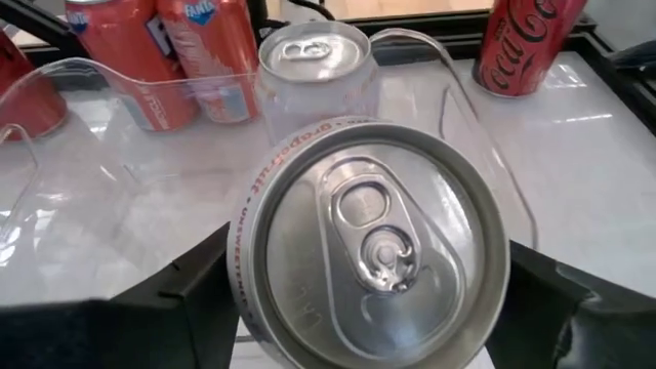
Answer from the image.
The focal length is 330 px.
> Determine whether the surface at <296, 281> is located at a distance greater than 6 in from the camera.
Nope
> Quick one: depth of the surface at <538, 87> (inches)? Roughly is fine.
Around 13 in
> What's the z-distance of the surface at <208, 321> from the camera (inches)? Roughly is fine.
Around 3 in
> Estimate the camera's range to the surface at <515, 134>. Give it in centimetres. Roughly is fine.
Around 29 cm
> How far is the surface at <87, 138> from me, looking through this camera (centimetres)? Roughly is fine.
Around 32 cm
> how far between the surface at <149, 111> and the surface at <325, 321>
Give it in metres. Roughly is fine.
Around 0.29 m
